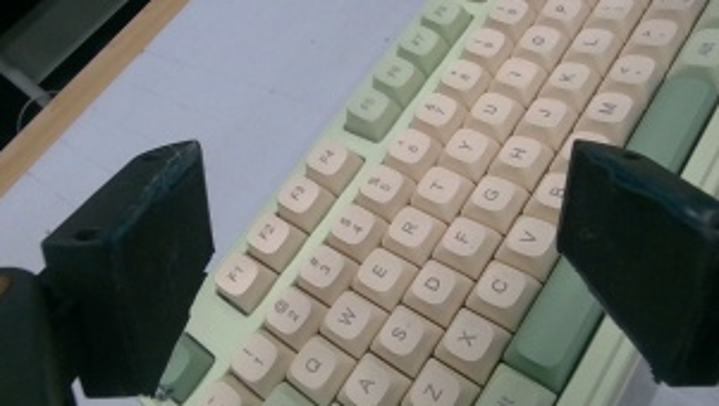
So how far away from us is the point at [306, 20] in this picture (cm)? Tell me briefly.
The point at [306, 20] has a depth from the camera of 33.3 cm.
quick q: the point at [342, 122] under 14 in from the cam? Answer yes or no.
Yes
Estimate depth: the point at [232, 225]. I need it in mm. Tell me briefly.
Measured from the camera, the point at [232, 225] is 258 mm away.
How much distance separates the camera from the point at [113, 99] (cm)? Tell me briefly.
The point at [113, 99] is at a depth of 36.9 cm.
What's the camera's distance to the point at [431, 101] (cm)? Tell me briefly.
The distance between the lens and the point at [431, 101] is 20.4 cm.
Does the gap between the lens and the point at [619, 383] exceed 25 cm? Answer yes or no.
No
